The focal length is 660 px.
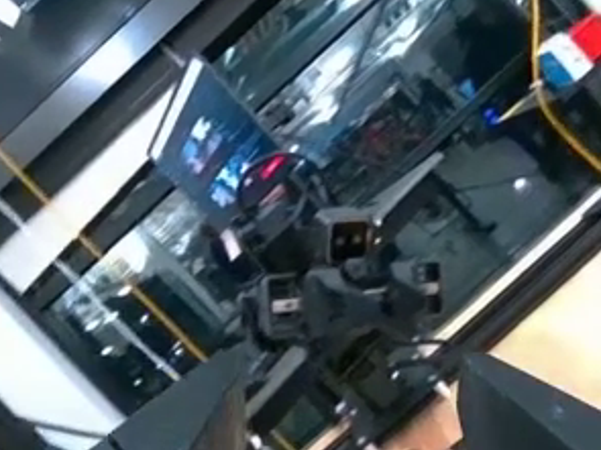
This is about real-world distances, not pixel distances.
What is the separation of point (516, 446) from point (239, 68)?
3679mm

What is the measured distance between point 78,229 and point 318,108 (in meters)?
1.490

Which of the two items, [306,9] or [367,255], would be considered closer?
[367,255]

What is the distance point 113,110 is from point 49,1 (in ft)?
2.092

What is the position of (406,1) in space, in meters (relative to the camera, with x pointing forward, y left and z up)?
(3.566, -0.560, 1.179)

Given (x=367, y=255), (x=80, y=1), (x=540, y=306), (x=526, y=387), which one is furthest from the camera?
(x=80, y=1)

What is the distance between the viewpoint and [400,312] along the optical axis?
59.9cm

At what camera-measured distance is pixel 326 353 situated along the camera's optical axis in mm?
740

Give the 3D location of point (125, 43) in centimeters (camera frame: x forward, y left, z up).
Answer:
(354.7, 92.4, 95.2)

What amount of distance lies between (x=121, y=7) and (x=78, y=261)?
1.403m

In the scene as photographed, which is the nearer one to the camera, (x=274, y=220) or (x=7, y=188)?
(x=274, y=220)

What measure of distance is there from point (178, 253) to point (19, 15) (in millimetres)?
1562

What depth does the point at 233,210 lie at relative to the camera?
1.656m

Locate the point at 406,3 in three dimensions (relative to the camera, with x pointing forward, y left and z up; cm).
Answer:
(356.7, -56.1, 116.9)

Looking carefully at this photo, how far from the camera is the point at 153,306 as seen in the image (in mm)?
3734

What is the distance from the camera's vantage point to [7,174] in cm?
361.6

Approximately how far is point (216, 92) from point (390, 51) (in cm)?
233.5

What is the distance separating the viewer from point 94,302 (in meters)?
3.753

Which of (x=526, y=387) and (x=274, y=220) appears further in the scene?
(x=274, y=220)

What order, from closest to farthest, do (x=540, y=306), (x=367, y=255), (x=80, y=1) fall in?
(x=367, y=255) → (x=540, y=306) → (x=80, y=1)

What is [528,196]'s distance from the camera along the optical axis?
3.717 metres

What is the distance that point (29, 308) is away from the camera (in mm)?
3768

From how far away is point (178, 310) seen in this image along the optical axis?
3750 mm
